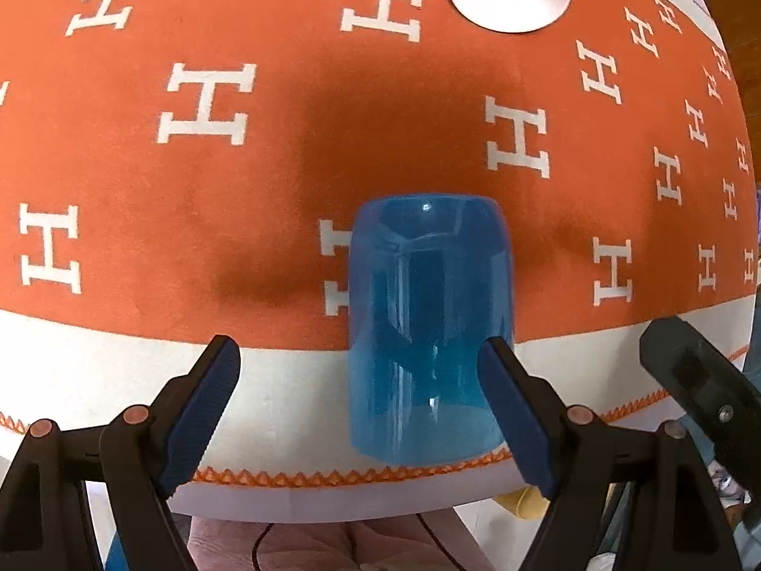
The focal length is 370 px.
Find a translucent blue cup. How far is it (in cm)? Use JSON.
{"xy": [430, 259], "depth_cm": 12.7}
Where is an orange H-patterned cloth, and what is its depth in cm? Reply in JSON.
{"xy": [165, 65], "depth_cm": 16.1}
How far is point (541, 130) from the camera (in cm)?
20.3
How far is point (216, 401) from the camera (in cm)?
9.3
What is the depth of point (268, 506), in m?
0.16
